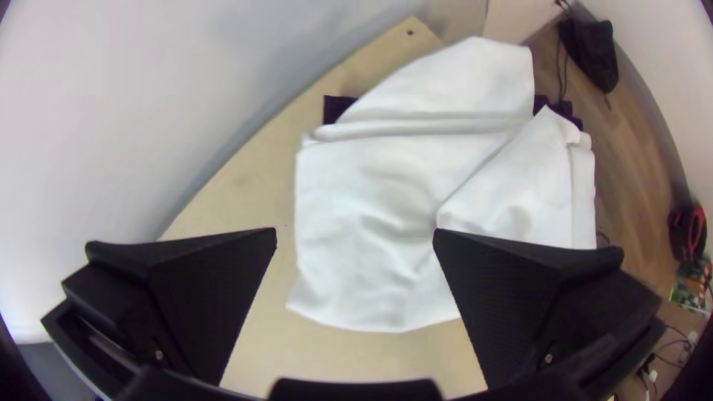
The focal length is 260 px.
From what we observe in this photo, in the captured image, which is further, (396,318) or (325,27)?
(325,27)

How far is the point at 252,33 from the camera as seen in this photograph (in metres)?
0.255

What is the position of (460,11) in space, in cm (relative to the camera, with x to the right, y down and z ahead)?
(22.8, -35.0, 44.8)

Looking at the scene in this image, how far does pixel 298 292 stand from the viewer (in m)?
0.204

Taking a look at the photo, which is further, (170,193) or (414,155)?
(170,193)

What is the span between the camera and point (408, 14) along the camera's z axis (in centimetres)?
37.4

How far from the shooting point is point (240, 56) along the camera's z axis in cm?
27.1

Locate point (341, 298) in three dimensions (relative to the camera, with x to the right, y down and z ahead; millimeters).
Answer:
(-12, 99, 180)

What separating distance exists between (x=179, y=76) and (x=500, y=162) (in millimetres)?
336

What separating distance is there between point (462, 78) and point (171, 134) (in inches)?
14.48

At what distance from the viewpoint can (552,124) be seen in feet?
0.472

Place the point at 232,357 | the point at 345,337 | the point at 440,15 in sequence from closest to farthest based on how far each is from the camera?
the point at 345,337
the point at 232,357
the point at 440,15

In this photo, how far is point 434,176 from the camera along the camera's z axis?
18.1 centimetres

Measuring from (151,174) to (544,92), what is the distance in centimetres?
139.0

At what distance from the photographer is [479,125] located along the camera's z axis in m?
0.184

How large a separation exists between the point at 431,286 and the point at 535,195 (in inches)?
3.89

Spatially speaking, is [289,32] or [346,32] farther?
[346,32]

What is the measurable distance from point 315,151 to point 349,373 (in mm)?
286

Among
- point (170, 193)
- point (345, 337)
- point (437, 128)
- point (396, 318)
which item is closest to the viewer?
point (396, 318)

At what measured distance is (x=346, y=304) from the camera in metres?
0.179

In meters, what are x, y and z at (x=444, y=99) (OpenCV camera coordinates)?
(0.071, -0.058, 0.195)

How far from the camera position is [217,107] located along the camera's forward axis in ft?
1.030

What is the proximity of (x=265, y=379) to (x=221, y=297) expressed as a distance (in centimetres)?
39.7
